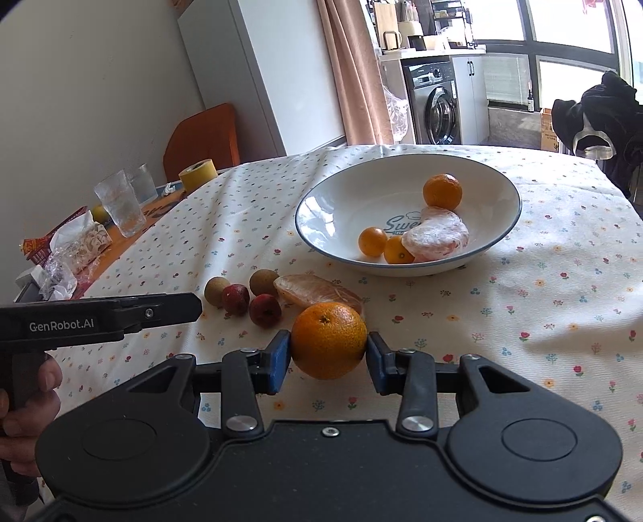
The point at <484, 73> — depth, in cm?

That's 203.2cm.

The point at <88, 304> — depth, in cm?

That's 10.0cm.

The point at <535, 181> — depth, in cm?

That's 29.9cm.

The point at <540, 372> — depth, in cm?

That's 13.7cm.

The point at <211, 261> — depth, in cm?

That's 30.5cm.

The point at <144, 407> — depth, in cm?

That's 5.5cm.

